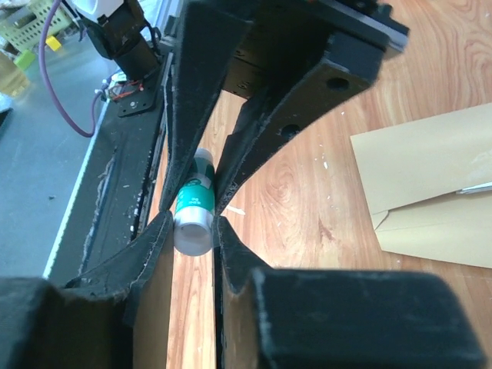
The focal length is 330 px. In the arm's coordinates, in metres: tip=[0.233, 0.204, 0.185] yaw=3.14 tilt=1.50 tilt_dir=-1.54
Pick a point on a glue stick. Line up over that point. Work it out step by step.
Glue stick: at (195, 197)
Spot straight below the gripper: (282, 312)
Gap right in the image ≈ 0.001 m
Gap up in the image ≈ 0.012 m
Image right, in the arm's axes = (cos(yaw), sin(yaw)) = (cos(3.14), sin(3.14)) = (-1.000, 0.002)
Image up, in the arm's axes = (-sin(yaw), cos(yaw)) = (-0.002, -1.000)
Move = gap right × image right + gap up × image up = 0.001 × (-1.000, 0.002) + 0.012 × (-0.002, -1.000) = (-0.001, -0.012) m
New position = tip + move = (0.233, 0.204) + (-0.001, -0.012) = (0.232, 0.192) m
Length of the move = √((-0.001)² + (-0.012)²) = 0.012 m
Already lined up (within 0.02 m)? 0.012 < 0.02, so yes
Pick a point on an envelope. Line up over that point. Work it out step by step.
Envelope: at (431, 157)
Spot straight below the gripper: (282, 312)
Gap right in the image ≈ 0.153 m
Gap up in the image ≈ 0.118 m
Image right, in the arm's axes = (cos(yaw), sin(yaw)) = (cos(3.14), sin(3.14)) = (-1.000, 0.002)
Image up, in the arm's axes = (-sin(yaw), cos(yaw)) = (-0.002, -1.000)
Move = gap right × image right + gap up × image up = 0.153 × (-1.000, 0.002) + 0.118 × (-0.002, -1.000) = (-0.153, -0.118) m
New position = tip + move = (0.233, 0.204) + (-0.153, -0.118) = (0.080, 0.086) m
Length of the move = √((-0.153)² + (-0.118)²) = 0.193 m
Already lined up (within 0.02 m)? 0.193 ≥ 0.02, so no
